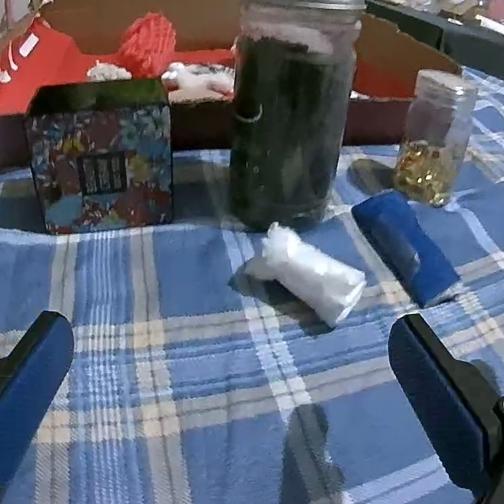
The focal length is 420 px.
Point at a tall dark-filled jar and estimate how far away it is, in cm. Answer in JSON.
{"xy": [293, 103], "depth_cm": 17.5}
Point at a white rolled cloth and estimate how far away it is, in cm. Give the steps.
Position in the image: (310, 275)
Opposite edges: (260, 246), (356, 305)
Size in the image = sqrt((356 - 260)**2 + (305 - 246)**2) = 113 px
Physical size ~ 4.6 cm
Distance = focal length * physical size / size in the image = 420 * 4.6 / 113 = 17.1 cm
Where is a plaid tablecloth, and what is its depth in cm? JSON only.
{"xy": [131, 379], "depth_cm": 13.6}
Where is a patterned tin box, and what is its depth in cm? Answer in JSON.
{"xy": [104, 164], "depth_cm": 18.4}
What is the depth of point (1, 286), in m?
0.16
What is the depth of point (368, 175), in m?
0.27
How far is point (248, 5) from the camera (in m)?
0.16
